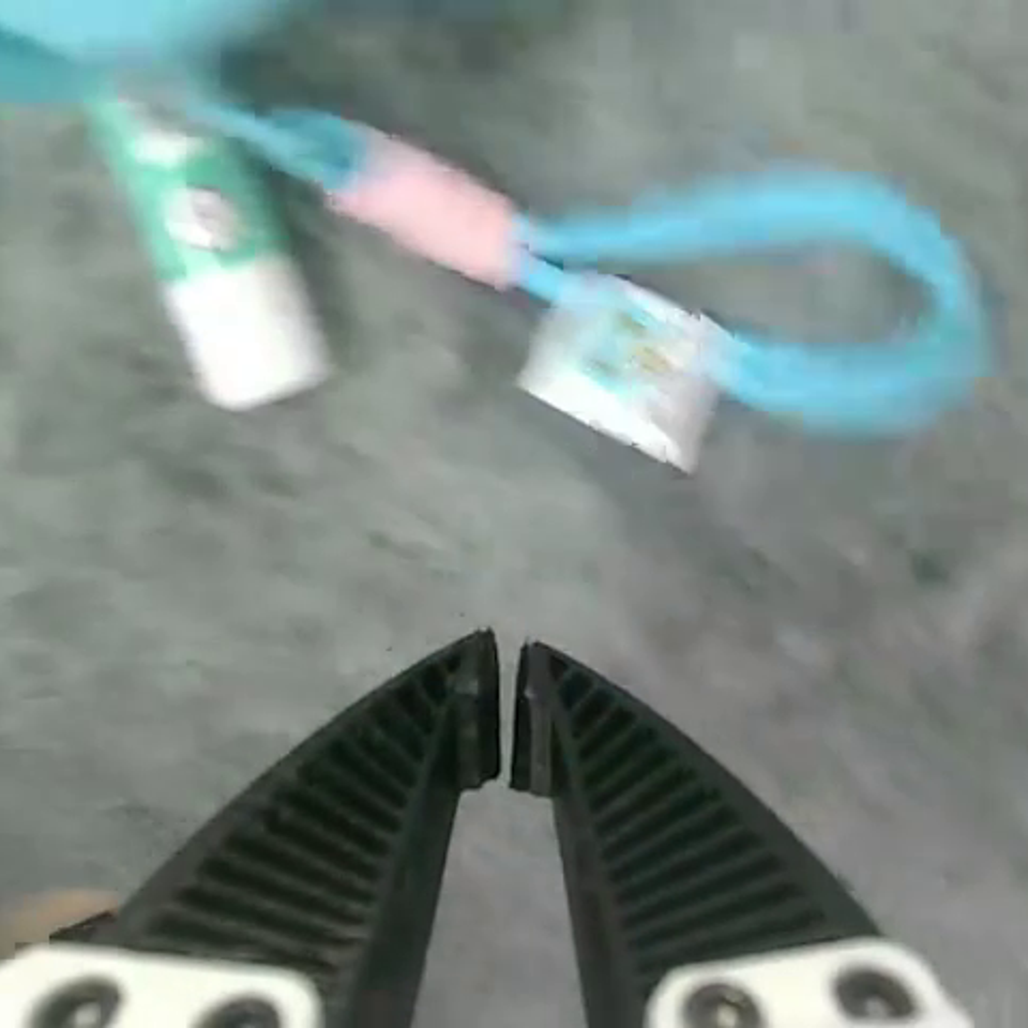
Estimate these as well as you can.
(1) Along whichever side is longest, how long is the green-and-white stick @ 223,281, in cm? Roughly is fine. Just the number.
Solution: 5
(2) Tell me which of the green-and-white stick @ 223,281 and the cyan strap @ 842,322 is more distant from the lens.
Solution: cyan strap
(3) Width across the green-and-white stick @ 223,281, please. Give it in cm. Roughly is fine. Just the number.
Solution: 2
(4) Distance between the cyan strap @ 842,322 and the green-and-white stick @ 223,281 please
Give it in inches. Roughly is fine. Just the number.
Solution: 4
